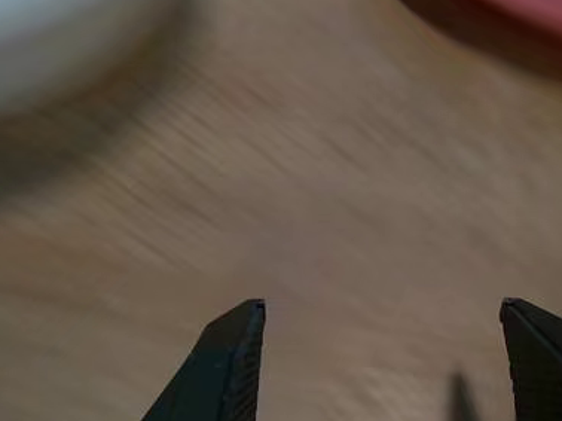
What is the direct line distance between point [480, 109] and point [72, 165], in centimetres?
~11cm
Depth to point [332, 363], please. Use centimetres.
~13cm
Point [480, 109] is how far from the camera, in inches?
~7in
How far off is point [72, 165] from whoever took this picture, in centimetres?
~17cm
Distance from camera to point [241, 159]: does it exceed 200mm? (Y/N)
N
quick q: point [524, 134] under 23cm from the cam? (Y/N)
Y
